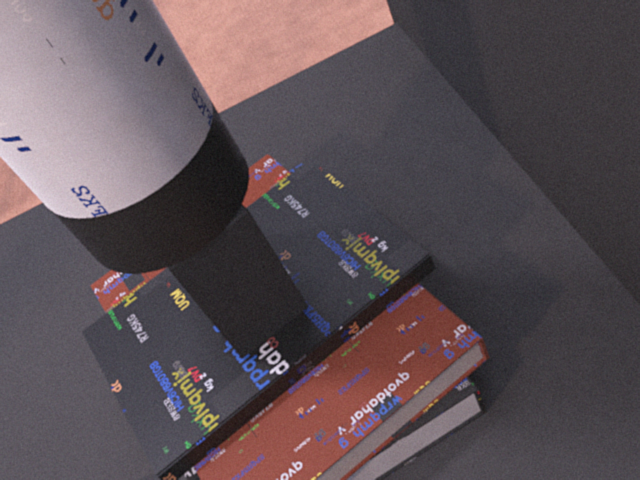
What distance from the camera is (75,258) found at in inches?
22.86

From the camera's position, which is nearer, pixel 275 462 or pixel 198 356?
pixel 275 462

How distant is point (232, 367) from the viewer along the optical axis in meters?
0.379

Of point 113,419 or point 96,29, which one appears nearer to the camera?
point 96,29

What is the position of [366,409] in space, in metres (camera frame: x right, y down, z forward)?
(0.023, 0.083, 0.350)

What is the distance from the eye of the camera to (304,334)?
1.234ft

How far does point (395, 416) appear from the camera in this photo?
0.351 m

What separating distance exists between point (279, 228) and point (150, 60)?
0.576ft

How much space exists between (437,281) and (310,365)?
11.0cm

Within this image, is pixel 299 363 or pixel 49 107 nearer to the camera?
pixel 49 107

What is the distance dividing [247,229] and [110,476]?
0.199m

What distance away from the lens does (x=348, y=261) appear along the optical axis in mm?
398

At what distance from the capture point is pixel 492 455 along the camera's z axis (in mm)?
360

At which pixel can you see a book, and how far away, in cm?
(199, 369), 38.6 cm

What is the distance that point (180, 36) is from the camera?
2.375m

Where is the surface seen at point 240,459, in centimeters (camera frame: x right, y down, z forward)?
(-4.0, 10.9, 35.7)

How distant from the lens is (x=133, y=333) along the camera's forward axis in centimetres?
42.0

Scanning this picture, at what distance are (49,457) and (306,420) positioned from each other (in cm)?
20.0
